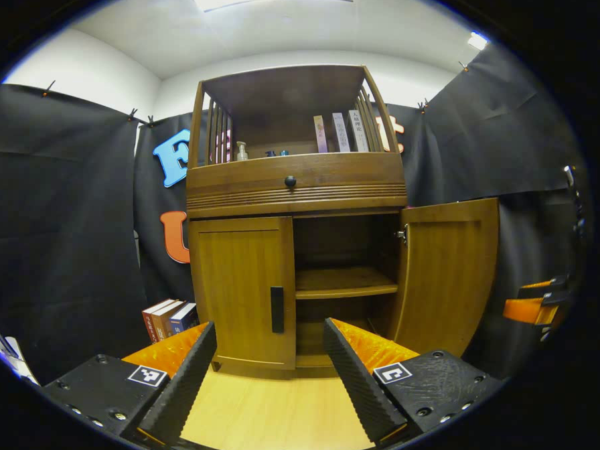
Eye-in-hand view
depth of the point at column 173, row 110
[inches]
Maybe 47.0 inches.

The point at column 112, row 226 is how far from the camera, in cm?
Its depth is about 71.9 centimetres.

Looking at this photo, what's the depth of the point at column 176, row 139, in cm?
It's 92.3 centimetres away.

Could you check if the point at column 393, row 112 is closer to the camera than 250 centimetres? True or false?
True.

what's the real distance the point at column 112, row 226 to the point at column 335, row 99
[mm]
Looks like 1160 millimetres.

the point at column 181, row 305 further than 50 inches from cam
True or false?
False.

